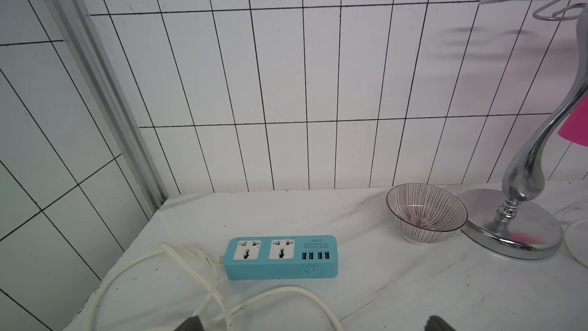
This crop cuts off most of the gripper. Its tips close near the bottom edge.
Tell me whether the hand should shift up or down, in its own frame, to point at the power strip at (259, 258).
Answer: down
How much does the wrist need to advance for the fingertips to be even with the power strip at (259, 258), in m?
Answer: 0.175 meters
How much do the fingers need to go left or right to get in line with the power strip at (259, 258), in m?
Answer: left by 0.064 meters
